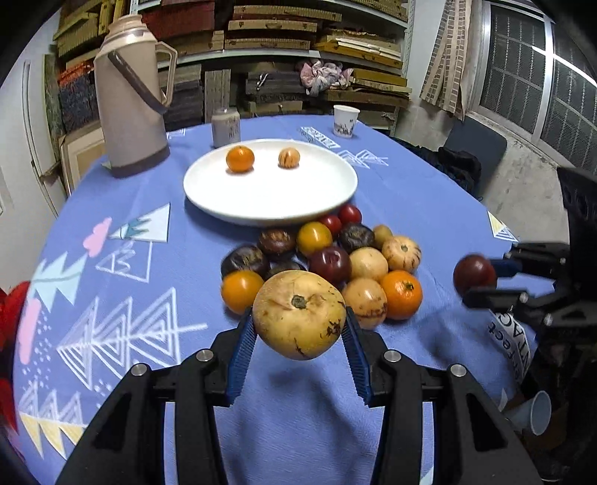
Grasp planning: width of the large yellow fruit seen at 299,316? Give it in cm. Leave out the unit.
4.5
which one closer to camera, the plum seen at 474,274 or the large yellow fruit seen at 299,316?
large yellow fruit
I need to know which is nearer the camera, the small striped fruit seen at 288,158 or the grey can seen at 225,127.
small striped fruit
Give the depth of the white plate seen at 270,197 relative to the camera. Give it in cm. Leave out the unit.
31.7
